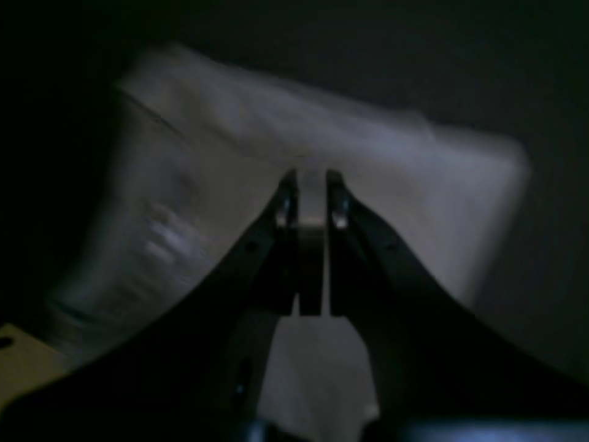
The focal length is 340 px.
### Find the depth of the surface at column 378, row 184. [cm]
20.2 cm

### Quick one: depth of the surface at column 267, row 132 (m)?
0.218 m

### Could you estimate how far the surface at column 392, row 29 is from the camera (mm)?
200 mm

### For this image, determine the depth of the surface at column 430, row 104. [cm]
19.5 cm

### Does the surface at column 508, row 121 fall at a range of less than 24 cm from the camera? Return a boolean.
True

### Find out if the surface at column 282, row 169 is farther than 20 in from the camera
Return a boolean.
False

